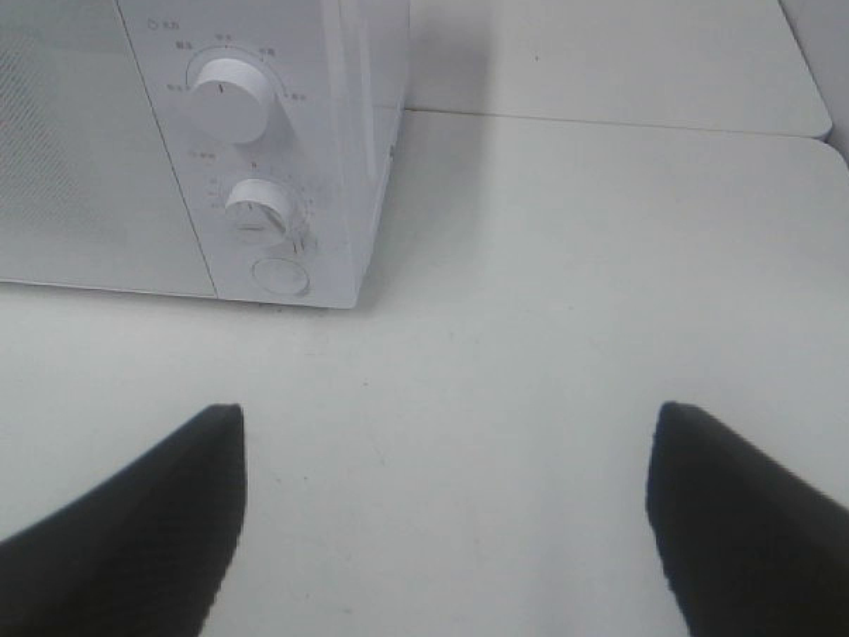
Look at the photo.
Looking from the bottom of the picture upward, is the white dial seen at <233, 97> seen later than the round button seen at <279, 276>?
yes

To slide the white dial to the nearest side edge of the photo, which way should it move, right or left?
left

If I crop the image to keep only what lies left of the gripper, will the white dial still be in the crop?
yes

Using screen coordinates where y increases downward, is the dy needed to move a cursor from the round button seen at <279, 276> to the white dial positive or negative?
negative

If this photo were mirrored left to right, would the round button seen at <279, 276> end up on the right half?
yes

